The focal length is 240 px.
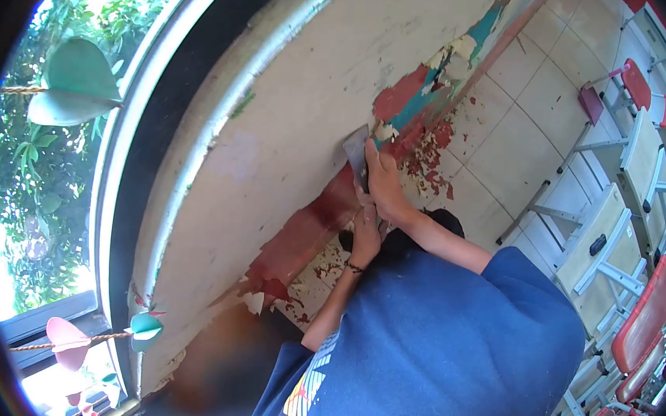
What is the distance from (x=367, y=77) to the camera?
0.227m

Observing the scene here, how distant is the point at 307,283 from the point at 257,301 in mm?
1081

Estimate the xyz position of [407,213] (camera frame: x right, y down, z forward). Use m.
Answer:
(0.114, 0.008, 0.357)

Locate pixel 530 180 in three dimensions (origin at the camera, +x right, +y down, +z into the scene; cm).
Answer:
(125.7, -17.8, 114.5)

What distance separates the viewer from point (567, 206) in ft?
3.207

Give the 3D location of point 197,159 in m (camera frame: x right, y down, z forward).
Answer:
(-0.091, -0.032, 0.139)

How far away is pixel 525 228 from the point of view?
1146 millimetres

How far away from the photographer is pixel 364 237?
0.418 m

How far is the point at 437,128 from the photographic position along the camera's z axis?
1289mm

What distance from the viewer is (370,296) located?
0.351 metres

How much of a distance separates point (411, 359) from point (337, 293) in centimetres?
26.1

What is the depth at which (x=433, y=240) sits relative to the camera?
363 millimetres

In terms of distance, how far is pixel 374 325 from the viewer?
27.4 centimetres

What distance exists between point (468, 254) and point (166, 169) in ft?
1.391

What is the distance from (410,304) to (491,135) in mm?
1446

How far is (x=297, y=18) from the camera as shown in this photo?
0.109 meters
